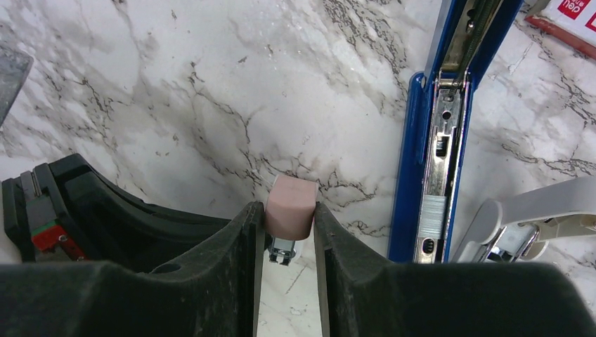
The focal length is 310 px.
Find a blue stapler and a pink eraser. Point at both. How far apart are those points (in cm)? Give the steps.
Blue stapler: pixel (474, 21), depth ≈ 11.4 cm
Pink eraser: pixel (292, 194), depth ≈ 13.0 cm
Gap in the image plane ≈ 9.6 cm
Depth gap = 13.0 - 11.4 = 1.6 cm
Total distance = √(gap in the image plane² + depth gap²) = √(9.6² + 1.6²) = 9.7 cm
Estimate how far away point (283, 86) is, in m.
0.192
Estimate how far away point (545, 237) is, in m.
0.152
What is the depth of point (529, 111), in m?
0.164
